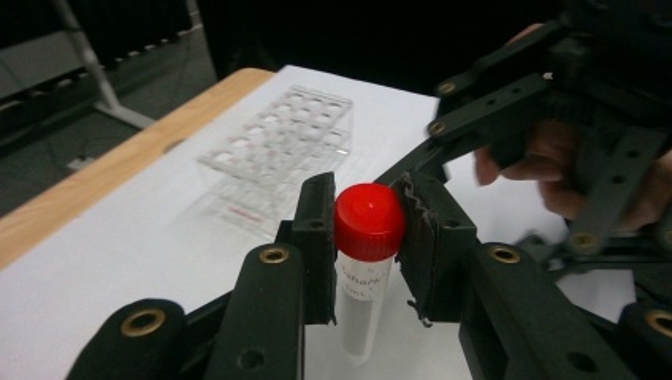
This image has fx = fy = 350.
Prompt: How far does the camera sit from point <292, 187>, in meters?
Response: Around 0.369 meters.

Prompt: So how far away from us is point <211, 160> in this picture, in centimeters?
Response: Around 30.1 centimeters.

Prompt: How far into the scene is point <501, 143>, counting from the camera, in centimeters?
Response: Around 17.4 centimeters.

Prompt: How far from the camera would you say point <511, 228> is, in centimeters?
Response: Around 33.6 centimeters.

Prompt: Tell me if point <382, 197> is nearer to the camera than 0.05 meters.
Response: No.

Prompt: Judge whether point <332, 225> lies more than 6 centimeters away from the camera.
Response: Yes.

